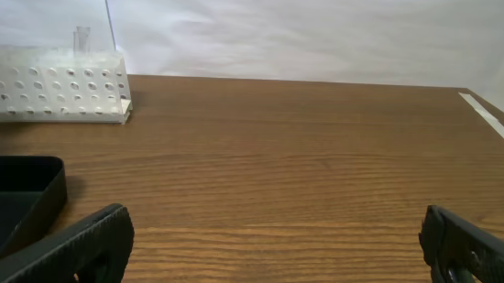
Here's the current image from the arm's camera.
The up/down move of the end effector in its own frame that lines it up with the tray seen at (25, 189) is 13.1 cm down.
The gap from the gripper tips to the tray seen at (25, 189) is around 34.5 cm.
